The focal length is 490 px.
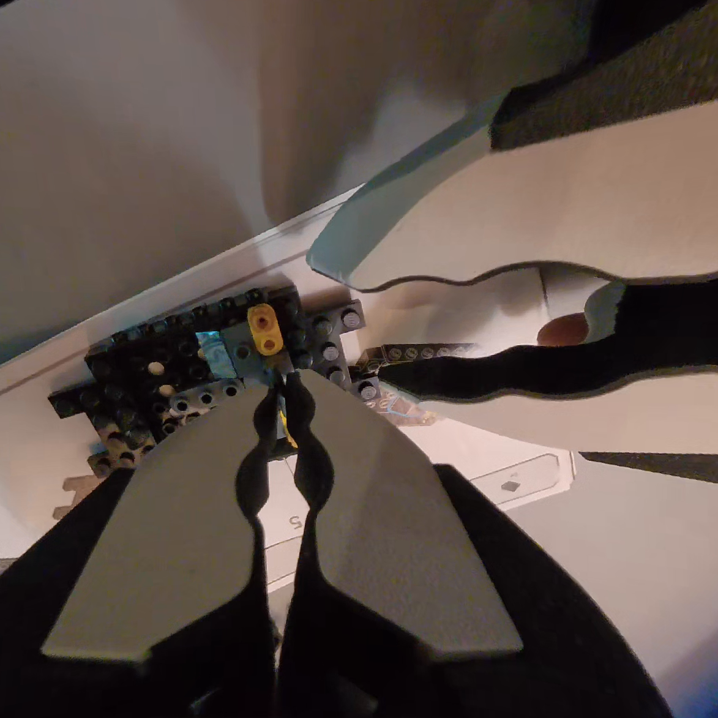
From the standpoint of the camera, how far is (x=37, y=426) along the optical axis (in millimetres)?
142

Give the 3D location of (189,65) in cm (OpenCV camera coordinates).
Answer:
(-4.1, -6.7, 12.0)

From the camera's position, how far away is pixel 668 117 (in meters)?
0.074

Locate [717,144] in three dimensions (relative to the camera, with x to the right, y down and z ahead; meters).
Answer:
(0.044, -0.026, 0.074)

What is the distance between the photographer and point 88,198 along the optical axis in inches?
4.91

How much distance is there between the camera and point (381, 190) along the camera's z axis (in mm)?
101

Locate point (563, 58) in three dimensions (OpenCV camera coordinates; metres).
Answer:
(0.046, -0.069, 0.137)

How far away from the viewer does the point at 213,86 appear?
123mm

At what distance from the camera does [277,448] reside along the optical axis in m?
0.157

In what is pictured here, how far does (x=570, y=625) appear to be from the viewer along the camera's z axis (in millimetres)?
67

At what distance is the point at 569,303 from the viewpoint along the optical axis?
0.532 feet

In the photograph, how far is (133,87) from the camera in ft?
0.390
